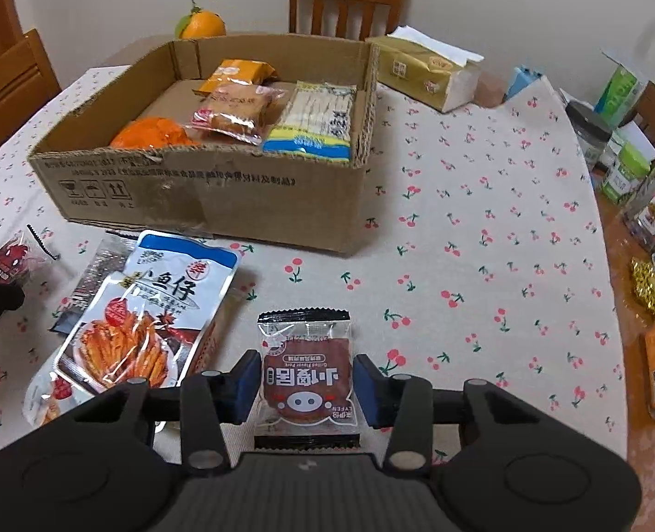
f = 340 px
**So how far away from us is the spot at pixel (567, 206) in this picture in millimeters? Use a full sentence.**
Looking through the camera, the spot at pixel (567, 206) is about 294mm away.

**Give me the direct distance from the spot at pixel (17, 258) to the spot at pixel (43, 369). I need it in millimeters. Use a full sentence.**
The distance of the spot at pixel (17, 258) from the spot at pixel (43, 369) is about 83mm.

**How far into the scene is the spot at pixel (114, 49), counting from the camera in millimeters? Use a full sentence.**
The z-distance from the camera to the spot at pixel (114, 49) is 1128mm.

**Answer this for the image: the spot at pixel (537, 291) closer to the camera than the spot at pixel (43, 369)? Write 1 for yes and 0 for no.**
0

